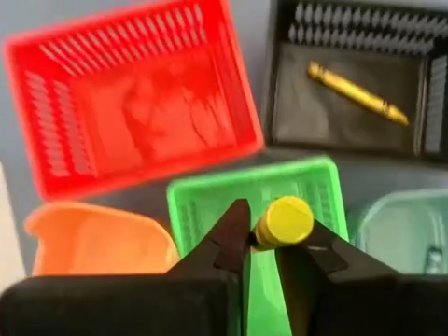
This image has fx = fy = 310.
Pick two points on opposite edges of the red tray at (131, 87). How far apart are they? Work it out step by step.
Actual size ≈ 15.0 cm
Edges: (21, 123), (244, 68)
Apparent size = √((244 − 21)² + (123 − 68)²) = 230 px
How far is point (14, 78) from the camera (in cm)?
19.7
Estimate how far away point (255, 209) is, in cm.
25.3
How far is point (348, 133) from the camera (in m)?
0.253
